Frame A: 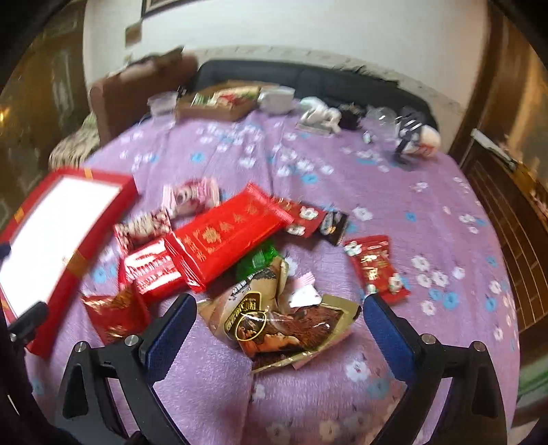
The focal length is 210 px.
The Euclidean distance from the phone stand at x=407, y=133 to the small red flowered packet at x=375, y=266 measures 33.7 cm.
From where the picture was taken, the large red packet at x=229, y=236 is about 17.1 cm away.
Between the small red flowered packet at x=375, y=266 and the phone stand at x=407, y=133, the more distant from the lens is the phone stand.
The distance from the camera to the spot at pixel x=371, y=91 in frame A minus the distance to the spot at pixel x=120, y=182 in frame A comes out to 83.8 cm.
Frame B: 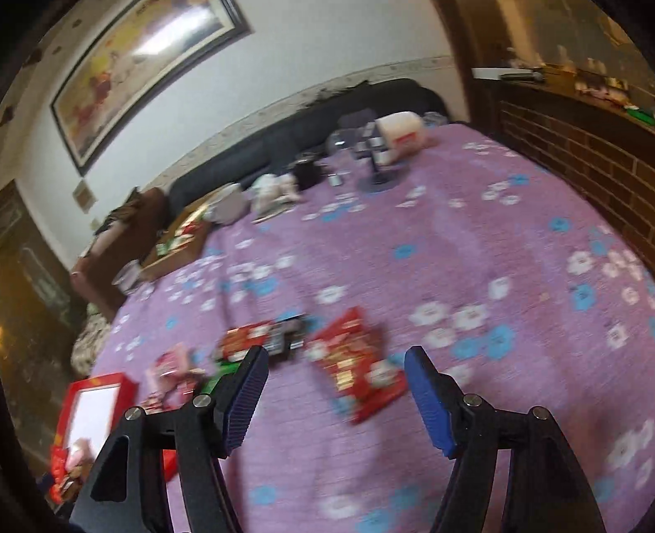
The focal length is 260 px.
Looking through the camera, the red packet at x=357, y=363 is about 16.0 cm away.
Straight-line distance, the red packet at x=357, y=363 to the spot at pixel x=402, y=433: 5.7 cm.
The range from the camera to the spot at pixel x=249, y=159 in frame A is 30.8 cm.
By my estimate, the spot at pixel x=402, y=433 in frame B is 13.1 cm from the camera.
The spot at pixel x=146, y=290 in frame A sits 15.2 cm from the camera.
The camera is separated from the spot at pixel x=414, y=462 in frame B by 11.4 cm.
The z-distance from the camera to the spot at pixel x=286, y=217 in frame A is 19.8 cm.
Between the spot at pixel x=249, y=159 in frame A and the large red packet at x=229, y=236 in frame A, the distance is 18.0 cm.
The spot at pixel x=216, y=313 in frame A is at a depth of 13.5 cm.
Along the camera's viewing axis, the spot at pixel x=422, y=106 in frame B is 116.5 cm out.
